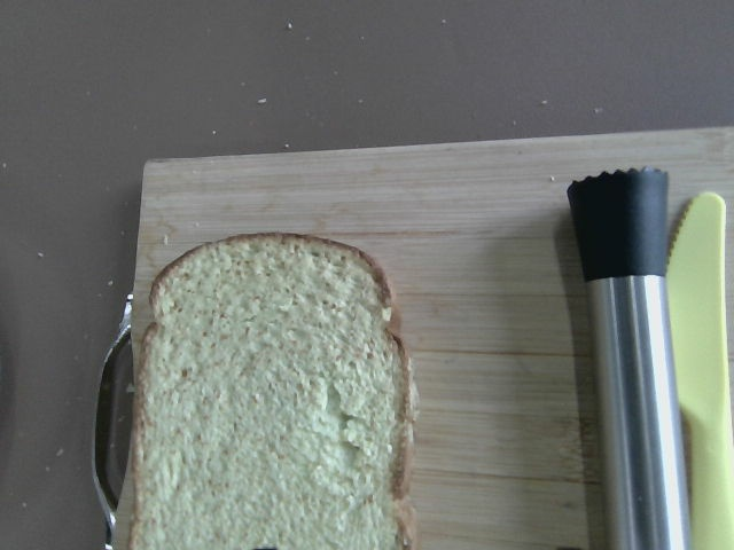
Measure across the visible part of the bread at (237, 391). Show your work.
True span ≈ 11.1 cm
Edge pixels: (137, 391), (414, 391)
Apparent span = 414 − 137 = 277 px
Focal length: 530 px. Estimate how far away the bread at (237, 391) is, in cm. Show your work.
Distance from the camera = focal length × true span ÷ apparent span = 530 × 11.1 ÷ 277 = 21.2 cm
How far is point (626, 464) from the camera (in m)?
0.17
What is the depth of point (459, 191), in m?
0.22
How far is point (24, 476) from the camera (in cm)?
26.1
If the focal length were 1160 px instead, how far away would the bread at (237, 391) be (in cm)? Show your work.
Distance from the camera = focal length × true span ÷ apparent span = 1160 × 11.1 ÷ 277 = 46.5 cm
